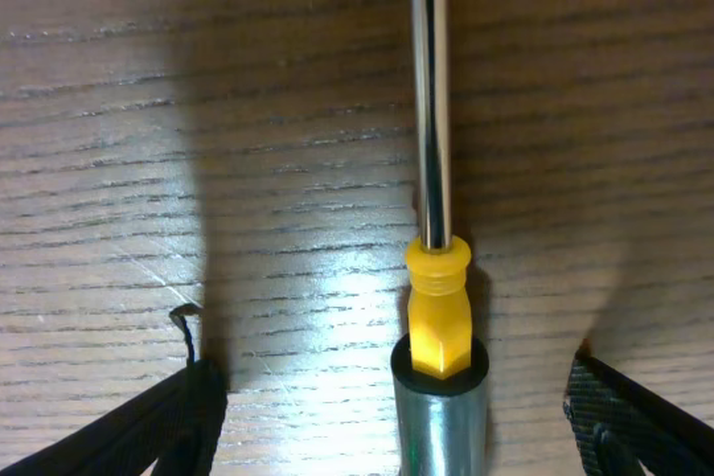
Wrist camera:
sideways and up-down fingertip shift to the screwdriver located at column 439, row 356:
Right 0.8 centimetres, up 2.2 centimetres
